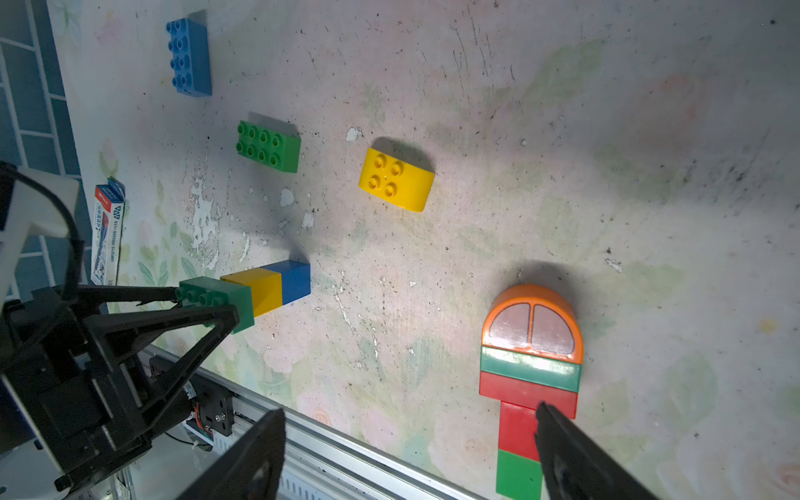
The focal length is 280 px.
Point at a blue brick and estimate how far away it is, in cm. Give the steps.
Position in the image: (187, 33)
Edges: (171, 59), (208, 55)
Size in pixels = √((208 − 171)² + (59 − 55)²) = 37 px
Real size ≈ 4.0 cm
Distance from the camera = focal length × real size / size in pixels = 280 × 4.0 / 37 = 30.3 cm
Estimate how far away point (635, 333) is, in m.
0.188
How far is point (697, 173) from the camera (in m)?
0.163
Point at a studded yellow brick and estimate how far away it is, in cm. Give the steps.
Position in the image: (393, 179)
Edges: (363, 168), (428, 194)
Size in pixels = √((428 − 363)² + (194 − 168)²) = 70 px
Real size ≈ 5.9 cm
Distance from the camera = focal length × real size / size in pixels = 280 × 5.9 / 70 = 23.6 cm
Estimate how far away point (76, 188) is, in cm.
51.9
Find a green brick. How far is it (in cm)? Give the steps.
Position in the image: (271, 148)
Edges: (238, 138), (299, 157)
Size in pixels = √((299 − 238)² + (157 − 138)²) = 64 px
Real size ≈ 6.8 cm
Distance from the camera = focal length × real size / size in pixels = 280 × 6.8 / 64 = 29.8 cm
